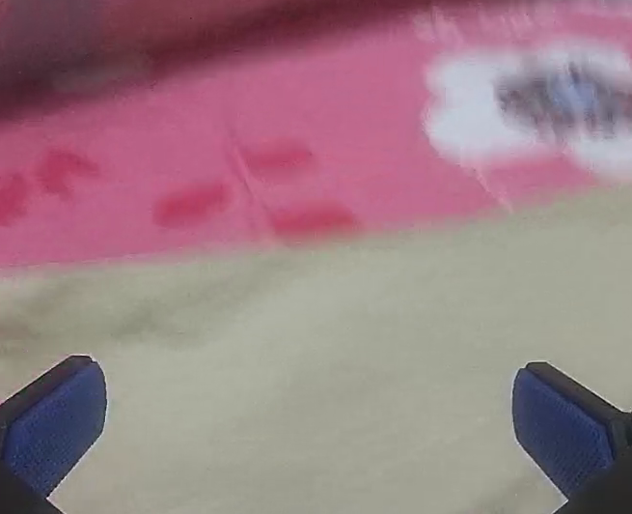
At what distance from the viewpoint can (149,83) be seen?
0.597m

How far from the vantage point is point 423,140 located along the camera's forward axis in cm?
47.3

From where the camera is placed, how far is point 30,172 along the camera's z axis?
1.542 ft

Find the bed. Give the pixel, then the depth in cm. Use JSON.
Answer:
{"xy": [209, 183], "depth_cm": 44.2}

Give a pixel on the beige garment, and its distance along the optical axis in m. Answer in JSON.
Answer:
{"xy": [450, 327], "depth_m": 0.260}

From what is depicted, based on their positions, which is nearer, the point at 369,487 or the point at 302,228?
the point at 369,487

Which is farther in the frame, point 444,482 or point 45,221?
point 45,221

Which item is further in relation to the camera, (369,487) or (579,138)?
(579,138)

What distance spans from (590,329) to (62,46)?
0.490 m

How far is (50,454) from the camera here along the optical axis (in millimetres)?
115

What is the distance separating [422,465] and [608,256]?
0.139 m

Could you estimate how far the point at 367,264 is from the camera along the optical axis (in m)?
0.292

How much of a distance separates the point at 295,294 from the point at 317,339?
2.7 cm

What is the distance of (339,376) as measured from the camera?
24.0cm

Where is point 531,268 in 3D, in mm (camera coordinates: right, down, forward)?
(88, 5, 288)

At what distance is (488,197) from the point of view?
0.400 meters

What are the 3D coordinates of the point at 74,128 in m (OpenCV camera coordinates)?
(-0.186, -0.098, 0.533)

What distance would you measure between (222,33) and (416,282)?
463mm

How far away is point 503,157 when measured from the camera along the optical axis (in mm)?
441
